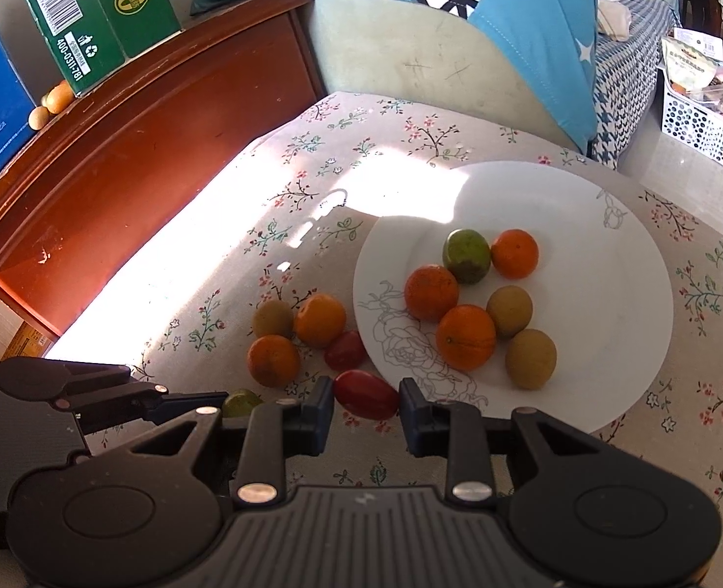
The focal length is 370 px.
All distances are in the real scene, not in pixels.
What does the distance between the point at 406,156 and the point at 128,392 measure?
0.280 m

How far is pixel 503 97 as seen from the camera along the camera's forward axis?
10.83 inches

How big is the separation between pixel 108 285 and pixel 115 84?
0.676ft

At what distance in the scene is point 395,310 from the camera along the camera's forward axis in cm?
21.5

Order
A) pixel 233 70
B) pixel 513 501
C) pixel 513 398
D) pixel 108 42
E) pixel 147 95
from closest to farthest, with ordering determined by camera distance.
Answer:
1. pixel 513 501
2. pixel 513 398
3. pixel 108 42
4. pixel 147 95
5. pixel 233 70

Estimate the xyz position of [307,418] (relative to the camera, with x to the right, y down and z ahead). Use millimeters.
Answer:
(-15, 35, 98)

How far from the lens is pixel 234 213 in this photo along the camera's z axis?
0.327 meters

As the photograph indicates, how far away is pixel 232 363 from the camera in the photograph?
23.4 centimetres

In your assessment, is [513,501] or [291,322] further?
[291,322]

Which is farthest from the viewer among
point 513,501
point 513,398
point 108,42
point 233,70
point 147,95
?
point 233,70

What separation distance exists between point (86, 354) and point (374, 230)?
0.961ft

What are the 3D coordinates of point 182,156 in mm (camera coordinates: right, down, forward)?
(-191, -147, 336)

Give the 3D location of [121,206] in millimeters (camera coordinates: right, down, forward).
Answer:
(-247, -91, 309)

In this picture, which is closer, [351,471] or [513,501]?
[513,501]

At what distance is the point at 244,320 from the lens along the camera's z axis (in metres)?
0.253

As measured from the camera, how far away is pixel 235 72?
326 mm

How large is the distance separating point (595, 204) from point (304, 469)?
10.10 inches

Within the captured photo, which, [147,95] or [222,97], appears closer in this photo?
[147,95]

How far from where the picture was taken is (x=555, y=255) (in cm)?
21.3

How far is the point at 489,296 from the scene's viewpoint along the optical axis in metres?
0.210

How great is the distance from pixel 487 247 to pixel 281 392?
150 mm

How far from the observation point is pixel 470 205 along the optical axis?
0.821 feet

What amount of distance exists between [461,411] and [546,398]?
103mm
